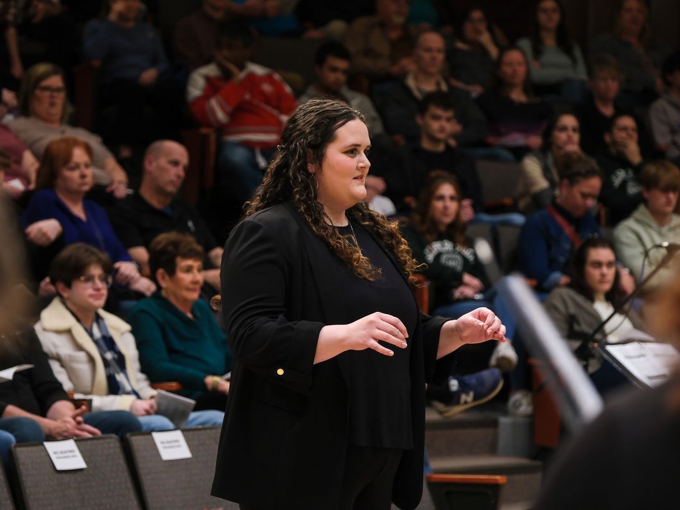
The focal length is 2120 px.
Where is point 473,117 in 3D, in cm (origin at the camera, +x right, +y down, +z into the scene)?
(88, -90, 1392)

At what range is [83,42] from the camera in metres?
12.4

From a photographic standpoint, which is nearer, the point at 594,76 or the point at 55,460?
the point at 55,460

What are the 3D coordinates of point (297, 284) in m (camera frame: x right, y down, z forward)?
(-0.08, 0.06, 4.27)

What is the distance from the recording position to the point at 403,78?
13.6 metres

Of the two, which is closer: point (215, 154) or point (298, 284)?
point (298, 284)

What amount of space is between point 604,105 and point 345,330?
10854 millimetres

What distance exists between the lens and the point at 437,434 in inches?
388

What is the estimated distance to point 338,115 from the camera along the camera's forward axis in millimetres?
4586

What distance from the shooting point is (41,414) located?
742 centimetres

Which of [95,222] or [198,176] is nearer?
[95,222]

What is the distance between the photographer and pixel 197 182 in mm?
11775

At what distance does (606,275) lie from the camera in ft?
33.8

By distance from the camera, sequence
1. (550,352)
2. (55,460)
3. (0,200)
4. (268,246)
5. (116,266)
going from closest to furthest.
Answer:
1. (0,200)
2. (550,352)
3. (268,246)
4. (55,460)
5. (116,266)

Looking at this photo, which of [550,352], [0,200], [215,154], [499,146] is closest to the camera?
[0,200]

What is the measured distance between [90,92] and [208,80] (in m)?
0.74

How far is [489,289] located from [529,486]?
4.59 ft

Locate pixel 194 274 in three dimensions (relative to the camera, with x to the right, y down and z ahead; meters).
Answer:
(-0.59, 0.08, 8.63)

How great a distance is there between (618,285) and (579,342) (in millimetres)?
739

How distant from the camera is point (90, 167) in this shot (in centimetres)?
964

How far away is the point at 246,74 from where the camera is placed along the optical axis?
1231 cm

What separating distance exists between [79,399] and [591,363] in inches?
116

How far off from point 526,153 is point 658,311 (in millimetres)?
12556
